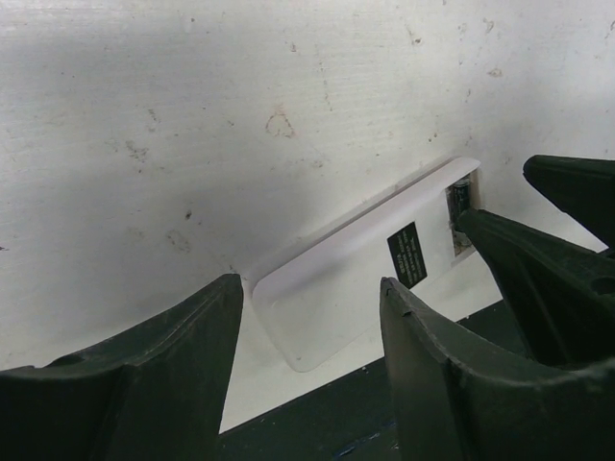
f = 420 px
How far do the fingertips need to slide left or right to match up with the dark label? Right 42 millimetres.
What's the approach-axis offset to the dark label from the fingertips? 41 millimetres.
